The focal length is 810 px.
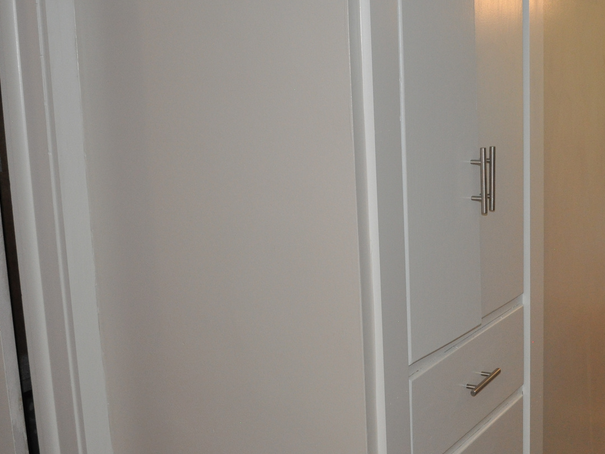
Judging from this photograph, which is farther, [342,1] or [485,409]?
[485,409]

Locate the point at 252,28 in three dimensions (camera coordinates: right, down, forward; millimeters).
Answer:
(-92, -373, 1544)

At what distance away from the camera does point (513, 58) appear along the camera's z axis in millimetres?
1987

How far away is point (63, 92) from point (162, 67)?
0.79 ft

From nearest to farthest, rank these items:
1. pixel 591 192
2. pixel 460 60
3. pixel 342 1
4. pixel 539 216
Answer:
pixel 342 1 → pixel 460 60 → pixel 539 216 → pixel 591 192

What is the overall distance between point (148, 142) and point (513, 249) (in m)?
0.96

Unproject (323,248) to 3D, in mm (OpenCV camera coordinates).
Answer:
(41, 40, 1549)

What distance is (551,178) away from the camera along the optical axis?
7.54 ft

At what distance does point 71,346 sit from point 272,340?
485mm

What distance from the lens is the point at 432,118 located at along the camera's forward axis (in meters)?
1.67

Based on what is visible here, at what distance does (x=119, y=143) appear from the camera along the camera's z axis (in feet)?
5.85

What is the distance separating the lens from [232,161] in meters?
1.63

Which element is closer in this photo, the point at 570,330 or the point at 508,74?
the point at 508,74

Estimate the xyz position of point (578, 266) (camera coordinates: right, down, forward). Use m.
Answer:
(0.90, 0.13, 2.57)

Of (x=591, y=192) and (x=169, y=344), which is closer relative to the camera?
(x=169, y=344)

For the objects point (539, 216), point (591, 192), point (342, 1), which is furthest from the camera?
point (591, 192)

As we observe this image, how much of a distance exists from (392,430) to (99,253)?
2.51 feet

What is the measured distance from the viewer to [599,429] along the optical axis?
113 inches

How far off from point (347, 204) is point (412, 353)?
38cm

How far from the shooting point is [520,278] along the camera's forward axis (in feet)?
7.02

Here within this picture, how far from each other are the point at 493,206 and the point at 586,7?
953mm

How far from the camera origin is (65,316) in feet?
6.03

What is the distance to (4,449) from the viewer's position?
1958mm
